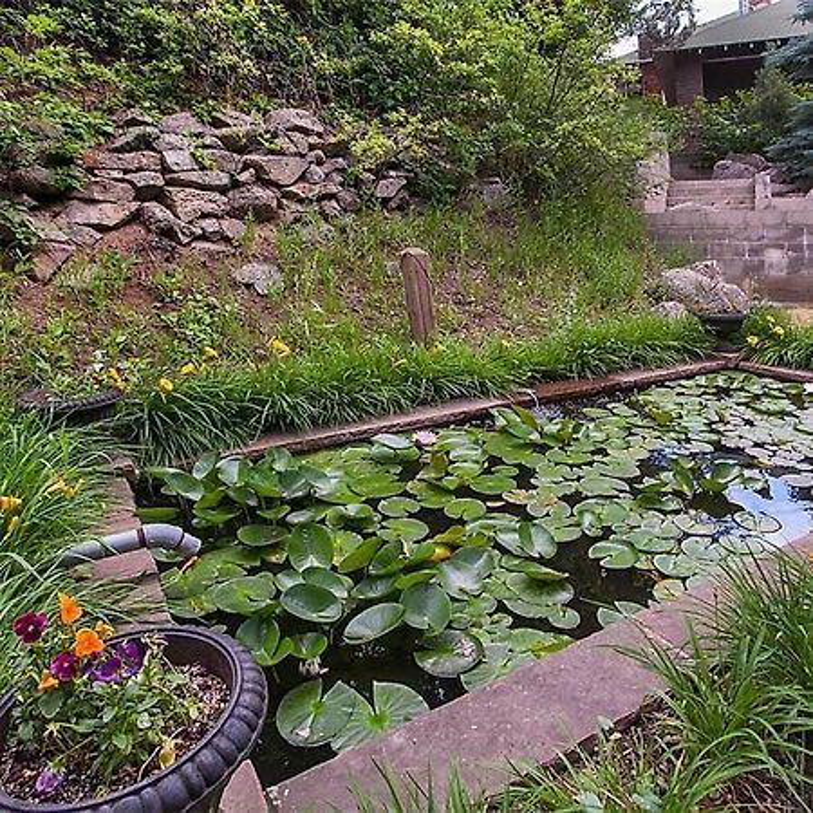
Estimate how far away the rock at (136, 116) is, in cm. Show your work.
Edges: (114, 121), (153, 118)
Real size ≈ 24.8 cm
Size in the image = √((153 − 114)² + (121 − 118)²) = 39 px
Focal length ≈ 680 px
Depth = focal length × real size / size in the image = 680 × 24.8 / 39 = 432.4 cm
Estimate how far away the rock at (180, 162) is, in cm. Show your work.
Edges: (162, 162), (194, 159)
Real size ≈ 20.4 cm
Size in the image = √((194 − 162)² + (162 − 159)²) = 32 px
Depth = focal length × real size / size in the image = 680 × 20.4 / 32 = 433.5 cm
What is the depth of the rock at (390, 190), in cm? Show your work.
Edges: (375, 186), (404, 186)
Real size ≈ 21.9 cm
Size in the image = 404 − 375 = 29 px
Depth = focal length × real size / size in the image = 680 × 21.9 / 29 = 513.5 cm
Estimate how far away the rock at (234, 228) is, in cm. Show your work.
Edges: (220, 227), (245, 227)
Real size ≈ 16.5 cm
Size in the image = 245 − 220 = 25 px
Depth = focal length × real size / size in the image = 680 × 16.5 / 25 = 448.8 cm
